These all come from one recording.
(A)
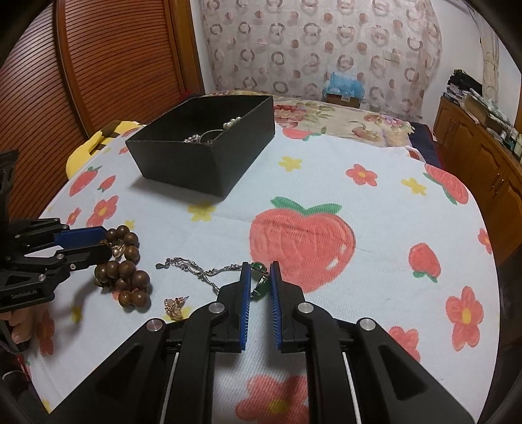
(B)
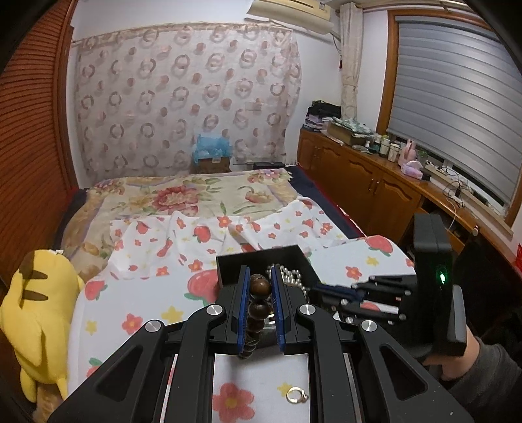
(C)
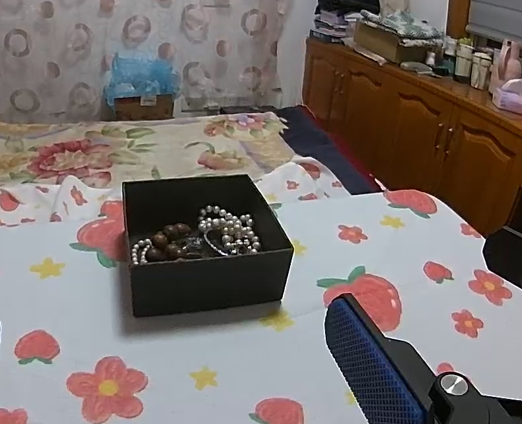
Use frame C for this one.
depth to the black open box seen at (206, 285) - 31.1 cm.
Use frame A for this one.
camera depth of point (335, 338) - 6.0 cm.
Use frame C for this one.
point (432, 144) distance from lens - 156.4 cm.
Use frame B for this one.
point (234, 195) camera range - 112.2 cm.
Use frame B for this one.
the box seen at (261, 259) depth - 30.2 cm.
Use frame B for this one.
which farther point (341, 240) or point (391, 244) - Point (341, 240).
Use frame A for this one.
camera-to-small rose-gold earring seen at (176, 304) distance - 12.0 cm.
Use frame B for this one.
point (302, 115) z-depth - 202.5 cm.
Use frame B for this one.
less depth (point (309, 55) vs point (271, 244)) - Point (271, 244).
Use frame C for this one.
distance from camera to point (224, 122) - 148.8 cm.
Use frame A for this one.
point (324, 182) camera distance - 18.3 cm.
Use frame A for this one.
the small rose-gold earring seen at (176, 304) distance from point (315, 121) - 103.7 cm.
